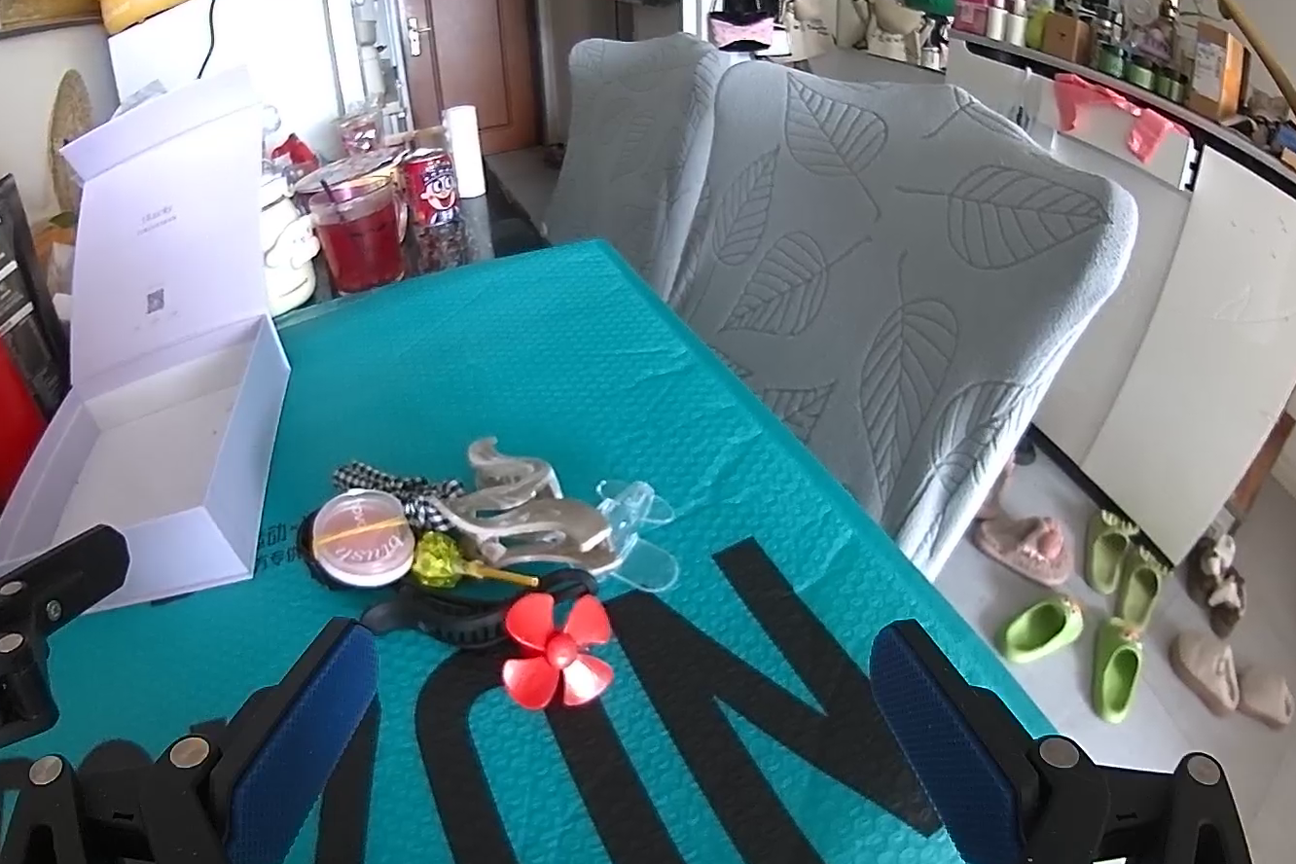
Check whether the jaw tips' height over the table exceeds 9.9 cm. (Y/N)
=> Y
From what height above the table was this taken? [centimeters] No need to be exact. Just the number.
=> 24
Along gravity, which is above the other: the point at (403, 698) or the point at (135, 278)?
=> point at (135, 278)
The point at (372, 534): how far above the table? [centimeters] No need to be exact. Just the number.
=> 3
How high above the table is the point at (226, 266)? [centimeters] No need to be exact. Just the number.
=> 10
